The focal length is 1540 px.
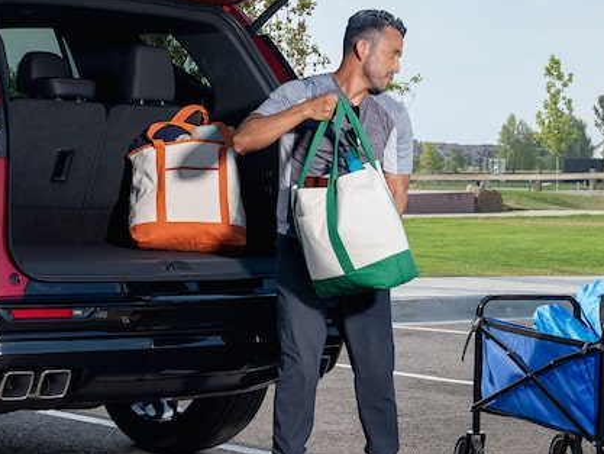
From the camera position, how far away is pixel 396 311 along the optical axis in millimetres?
12678

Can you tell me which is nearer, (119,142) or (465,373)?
(119,142)

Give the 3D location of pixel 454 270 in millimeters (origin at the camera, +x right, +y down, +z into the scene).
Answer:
(1672, 478, 16957)

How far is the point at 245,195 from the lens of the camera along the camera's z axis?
6122mm

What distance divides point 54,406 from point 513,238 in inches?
765

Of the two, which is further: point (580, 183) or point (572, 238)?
point (580, 183)

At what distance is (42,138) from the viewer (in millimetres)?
6062

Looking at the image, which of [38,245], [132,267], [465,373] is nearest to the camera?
[132,267]

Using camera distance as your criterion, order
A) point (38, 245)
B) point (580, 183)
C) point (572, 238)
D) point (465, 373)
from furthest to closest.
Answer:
point (580, 183)
point (572, 238)
point (465, 373)
point (38, 245)

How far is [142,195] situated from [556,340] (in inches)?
64.6

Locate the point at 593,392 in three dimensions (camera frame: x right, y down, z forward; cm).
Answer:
(104, 59, 550)

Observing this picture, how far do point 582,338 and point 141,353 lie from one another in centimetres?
169

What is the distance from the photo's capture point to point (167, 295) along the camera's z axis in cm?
516

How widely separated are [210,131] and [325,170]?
26.2 inches

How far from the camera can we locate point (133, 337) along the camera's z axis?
5.05 metres

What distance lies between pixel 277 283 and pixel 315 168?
0.42 m

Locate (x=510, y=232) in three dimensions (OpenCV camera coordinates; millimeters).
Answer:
(3496, 98, 25874)

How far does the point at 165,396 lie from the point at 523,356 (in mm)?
1455

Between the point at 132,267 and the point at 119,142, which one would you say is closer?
the point at 132,267

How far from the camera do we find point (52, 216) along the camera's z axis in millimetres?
6201

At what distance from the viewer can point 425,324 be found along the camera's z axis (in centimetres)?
1232

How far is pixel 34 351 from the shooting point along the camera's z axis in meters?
4.81

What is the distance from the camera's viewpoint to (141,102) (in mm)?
6166
